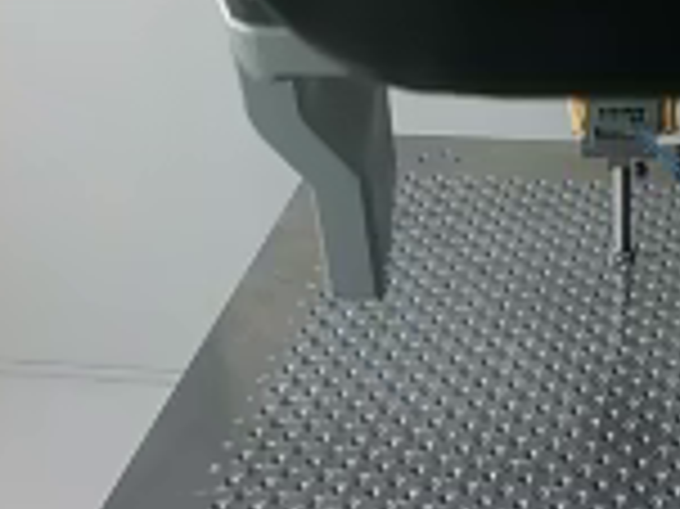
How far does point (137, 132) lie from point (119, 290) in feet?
0.836

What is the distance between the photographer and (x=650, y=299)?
0.862 metres

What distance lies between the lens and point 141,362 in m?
1.970

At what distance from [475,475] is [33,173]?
1206 millimetres

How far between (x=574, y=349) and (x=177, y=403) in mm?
238

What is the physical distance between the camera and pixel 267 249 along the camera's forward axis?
0.964m

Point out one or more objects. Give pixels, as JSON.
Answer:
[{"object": "post clip", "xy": [628, 119]}]

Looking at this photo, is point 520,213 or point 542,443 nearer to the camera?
point 542,443

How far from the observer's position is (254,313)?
901mm

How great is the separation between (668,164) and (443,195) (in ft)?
0.563

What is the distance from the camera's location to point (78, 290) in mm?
1928

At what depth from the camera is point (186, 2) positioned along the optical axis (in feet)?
5.351

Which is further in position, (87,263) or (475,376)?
(87,263)

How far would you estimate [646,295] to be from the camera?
0.866 metres

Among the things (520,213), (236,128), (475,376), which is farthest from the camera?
(236,128)

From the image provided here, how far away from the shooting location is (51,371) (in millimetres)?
2024

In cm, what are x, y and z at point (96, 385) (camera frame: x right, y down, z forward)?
(-33.5, 18.1, 198.3)

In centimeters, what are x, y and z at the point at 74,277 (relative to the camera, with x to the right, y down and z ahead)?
(-35.4, 2.9, 191.7)
